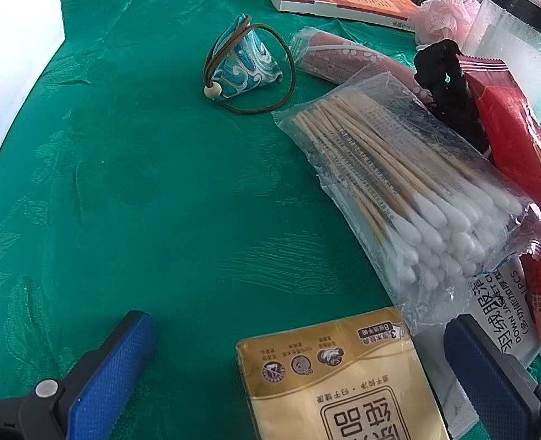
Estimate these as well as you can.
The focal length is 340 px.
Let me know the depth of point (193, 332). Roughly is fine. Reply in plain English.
That's 12 cm.
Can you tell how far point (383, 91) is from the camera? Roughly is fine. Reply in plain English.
Roughly 18 cm.
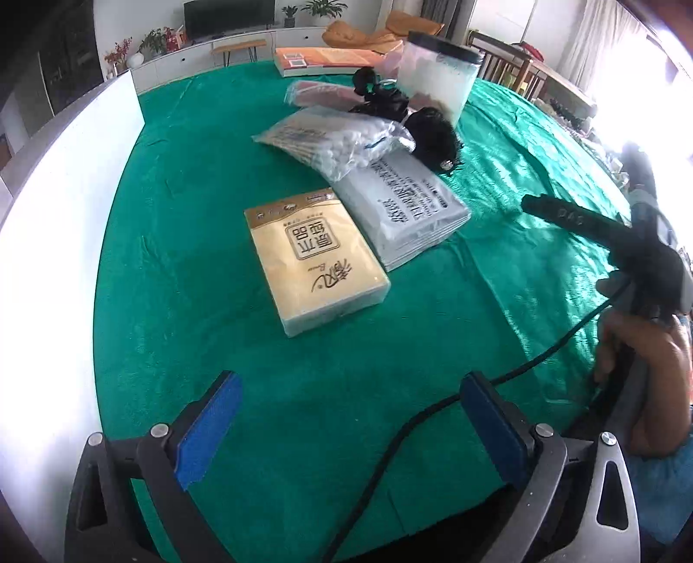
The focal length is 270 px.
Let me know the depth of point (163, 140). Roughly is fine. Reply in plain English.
That's 22 cm.
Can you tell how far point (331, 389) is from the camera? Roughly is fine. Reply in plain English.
Roughly 13 cm.
